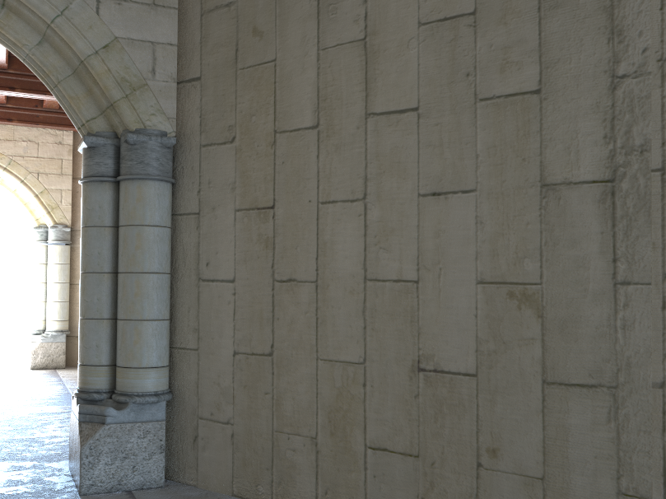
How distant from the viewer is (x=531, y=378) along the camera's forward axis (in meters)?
2.57

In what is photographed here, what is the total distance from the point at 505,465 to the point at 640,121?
1.26m

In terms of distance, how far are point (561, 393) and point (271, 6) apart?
7.02 ft

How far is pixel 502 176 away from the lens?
8.80ft

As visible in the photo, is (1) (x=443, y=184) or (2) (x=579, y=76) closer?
(2) (x=579, y=76)

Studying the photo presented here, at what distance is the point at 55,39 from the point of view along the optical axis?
3.52m

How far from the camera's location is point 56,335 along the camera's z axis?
8.76m

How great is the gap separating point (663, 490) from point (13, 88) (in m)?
6.91

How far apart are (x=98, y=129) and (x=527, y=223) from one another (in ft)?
7.24

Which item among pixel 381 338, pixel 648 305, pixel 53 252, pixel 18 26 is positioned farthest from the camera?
pixel 53 252

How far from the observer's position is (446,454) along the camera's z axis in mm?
2753

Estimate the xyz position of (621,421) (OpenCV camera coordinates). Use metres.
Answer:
(0.94, 0.56, 2.39)

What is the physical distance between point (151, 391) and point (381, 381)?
124cm

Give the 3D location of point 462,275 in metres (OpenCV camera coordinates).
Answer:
(0.48, 0.10, 2.75)

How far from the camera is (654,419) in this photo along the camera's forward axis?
7.64 feet

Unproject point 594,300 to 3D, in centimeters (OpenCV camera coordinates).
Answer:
(87, 17, 246)

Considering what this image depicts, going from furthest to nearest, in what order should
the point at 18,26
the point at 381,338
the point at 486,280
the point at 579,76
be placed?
1. the point at 18,26
2. the point at 381,338
3. the point at 486,280
4. the point at 579,76

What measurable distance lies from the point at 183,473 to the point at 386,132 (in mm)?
1966

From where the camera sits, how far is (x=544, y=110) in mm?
2603

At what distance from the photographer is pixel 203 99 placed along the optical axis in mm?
3659

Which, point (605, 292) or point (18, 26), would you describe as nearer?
point (605, 292)

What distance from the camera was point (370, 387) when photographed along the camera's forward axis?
297cm

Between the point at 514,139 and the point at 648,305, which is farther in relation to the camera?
the point at 514,139
